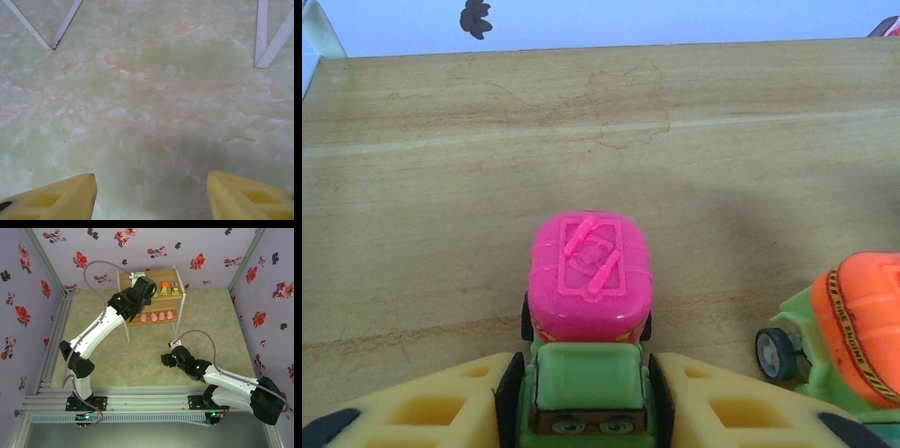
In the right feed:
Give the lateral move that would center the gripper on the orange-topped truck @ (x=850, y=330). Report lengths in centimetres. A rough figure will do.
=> 5 to the right
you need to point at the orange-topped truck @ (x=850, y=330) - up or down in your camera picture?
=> up
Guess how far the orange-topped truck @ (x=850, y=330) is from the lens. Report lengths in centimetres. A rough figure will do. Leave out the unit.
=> 8
